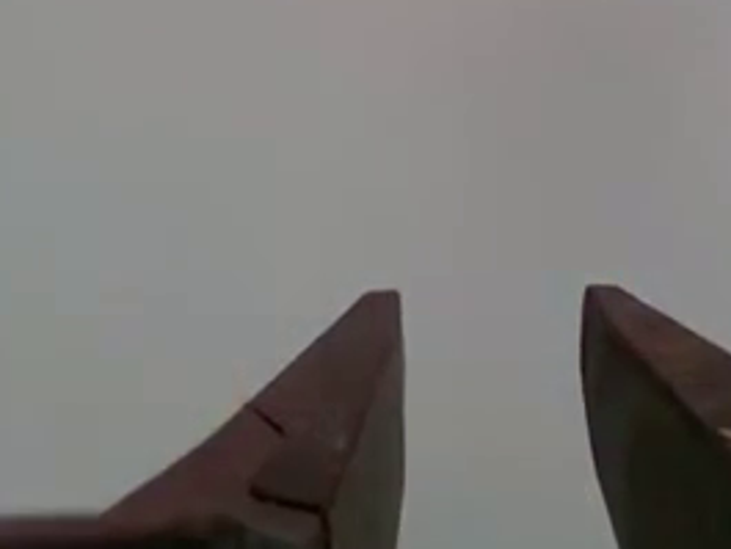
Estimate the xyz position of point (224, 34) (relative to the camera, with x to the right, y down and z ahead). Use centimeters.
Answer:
(-3.4, -5.8, 21.1)

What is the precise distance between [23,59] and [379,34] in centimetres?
8.3

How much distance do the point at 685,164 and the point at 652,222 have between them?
2.2cm

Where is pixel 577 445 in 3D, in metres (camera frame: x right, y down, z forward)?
(0.039, 0.031, 0.164)

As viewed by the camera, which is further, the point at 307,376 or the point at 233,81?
the point at 233,81

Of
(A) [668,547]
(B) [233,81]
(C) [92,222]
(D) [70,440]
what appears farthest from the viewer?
(B) [233,81]

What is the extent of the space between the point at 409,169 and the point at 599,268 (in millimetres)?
46

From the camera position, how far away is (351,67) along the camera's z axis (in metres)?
0.210

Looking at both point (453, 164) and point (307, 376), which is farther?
point (453, 164)

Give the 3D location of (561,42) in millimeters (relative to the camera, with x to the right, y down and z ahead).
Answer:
(51, -60, 225)

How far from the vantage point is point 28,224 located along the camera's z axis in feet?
0.576

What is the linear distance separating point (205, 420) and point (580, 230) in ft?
0.290

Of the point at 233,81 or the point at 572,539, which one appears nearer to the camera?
the point at 572,539

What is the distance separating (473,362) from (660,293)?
46mm

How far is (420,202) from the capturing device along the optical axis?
19.0cm

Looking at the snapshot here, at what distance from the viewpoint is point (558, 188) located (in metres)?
0.198

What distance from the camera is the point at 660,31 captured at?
23.3 centimetres

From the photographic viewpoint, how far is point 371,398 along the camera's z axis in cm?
7.7

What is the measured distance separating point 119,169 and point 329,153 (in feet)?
0.145

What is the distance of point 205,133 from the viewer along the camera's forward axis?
19.4 cm

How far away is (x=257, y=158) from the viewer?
0.628ft

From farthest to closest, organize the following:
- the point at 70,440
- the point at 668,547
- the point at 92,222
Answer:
1. the point at 92,222
2. the point at 70,440
3. the point at 668,547

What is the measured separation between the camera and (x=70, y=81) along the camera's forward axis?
7.74 inches
